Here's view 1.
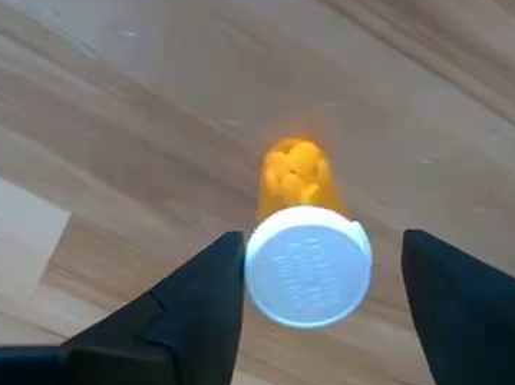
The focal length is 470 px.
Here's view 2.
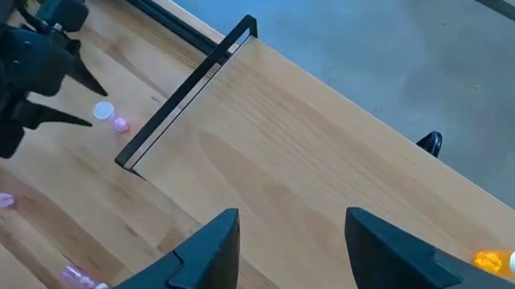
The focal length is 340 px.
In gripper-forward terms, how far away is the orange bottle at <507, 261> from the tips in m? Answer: 0.129 metres
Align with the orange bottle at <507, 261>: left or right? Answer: Right
